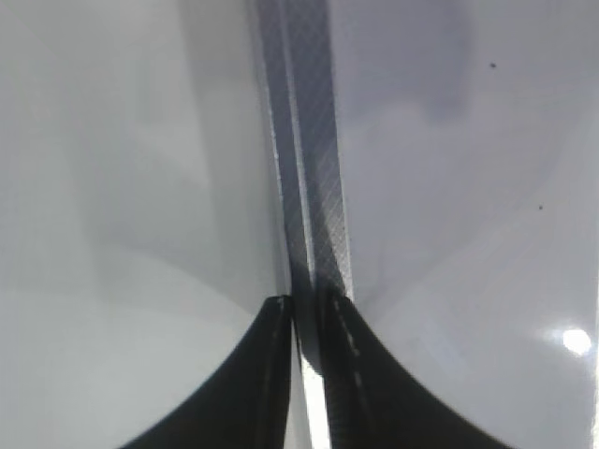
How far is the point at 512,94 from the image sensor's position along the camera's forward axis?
0.377 ft

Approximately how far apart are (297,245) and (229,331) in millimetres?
30

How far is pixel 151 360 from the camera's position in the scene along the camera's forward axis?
12.0 cm

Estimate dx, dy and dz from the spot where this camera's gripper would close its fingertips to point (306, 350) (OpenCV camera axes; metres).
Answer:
(0.000, 0.007, 0.005)

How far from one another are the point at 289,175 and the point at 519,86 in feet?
0.201

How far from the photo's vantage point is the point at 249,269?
0.386 ft

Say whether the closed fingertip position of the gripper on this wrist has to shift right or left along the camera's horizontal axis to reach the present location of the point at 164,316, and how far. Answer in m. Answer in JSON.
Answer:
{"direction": "left", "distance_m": 0.037}

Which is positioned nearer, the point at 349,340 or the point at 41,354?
the point at 349,340

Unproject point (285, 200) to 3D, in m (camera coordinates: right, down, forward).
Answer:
(-0.003, -0.002, 0.113)

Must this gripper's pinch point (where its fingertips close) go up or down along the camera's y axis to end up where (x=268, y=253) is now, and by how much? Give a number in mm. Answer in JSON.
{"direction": "up", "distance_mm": 21}

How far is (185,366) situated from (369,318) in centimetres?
5.0

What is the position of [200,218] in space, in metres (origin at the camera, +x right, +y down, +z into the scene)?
(-0.024, 0.002, 0.112)

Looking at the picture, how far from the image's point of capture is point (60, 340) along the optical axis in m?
0.114

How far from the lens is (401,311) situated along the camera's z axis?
0.412 ft

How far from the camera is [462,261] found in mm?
125

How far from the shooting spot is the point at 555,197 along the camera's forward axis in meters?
0.124

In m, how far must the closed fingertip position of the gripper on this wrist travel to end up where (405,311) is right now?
0.027

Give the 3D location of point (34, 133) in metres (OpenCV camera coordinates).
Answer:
(-0.057, -0.016, 0.100)

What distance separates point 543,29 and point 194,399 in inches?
4.42

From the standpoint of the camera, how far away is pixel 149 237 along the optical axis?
11.1 centimetres

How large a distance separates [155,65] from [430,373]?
0.361 feet

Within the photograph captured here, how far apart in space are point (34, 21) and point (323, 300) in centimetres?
8.9

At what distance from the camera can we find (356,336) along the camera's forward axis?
0.310 ft

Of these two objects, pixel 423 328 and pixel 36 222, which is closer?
pixel 36 222
